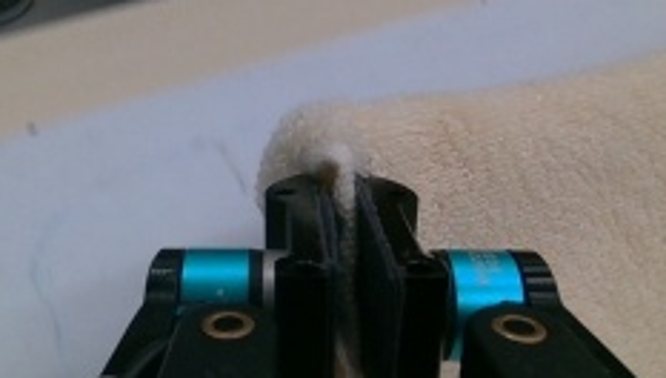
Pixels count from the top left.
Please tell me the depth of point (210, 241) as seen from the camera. 19.5 centimetres
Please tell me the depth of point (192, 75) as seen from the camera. 24.0 centimetres
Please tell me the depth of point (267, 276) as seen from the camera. 8.3 centimetres
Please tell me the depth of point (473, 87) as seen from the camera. 25.4 centimetres
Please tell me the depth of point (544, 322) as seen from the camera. 7.5 centimetres
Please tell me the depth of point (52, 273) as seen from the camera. 18.1 centimetres
